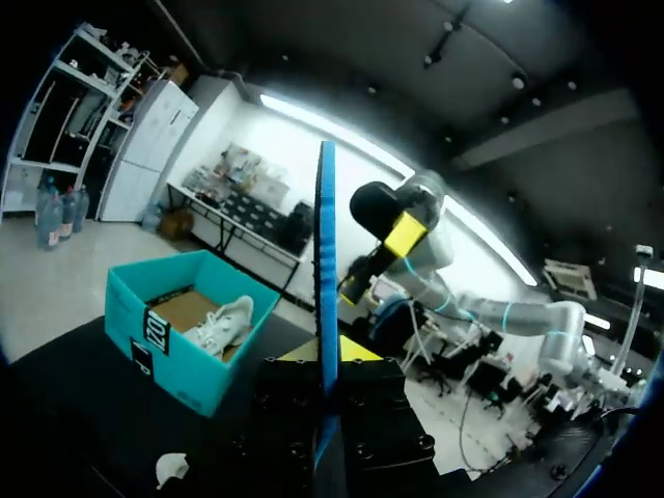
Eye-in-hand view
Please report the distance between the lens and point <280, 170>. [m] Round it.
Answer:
Close to 3.01 m.
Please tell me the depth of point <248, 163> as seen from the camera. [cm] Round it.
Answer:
The depth is 297 cm.
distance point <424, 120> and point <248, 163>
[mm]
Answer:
approx 2702 mm
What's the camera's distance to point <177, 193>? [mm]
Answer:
Around 2700 mm.
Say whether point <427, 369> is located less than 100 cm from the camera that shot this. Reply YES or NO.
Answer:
NO.
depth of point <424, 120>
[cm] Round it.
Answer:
Estimated at 252 cm.
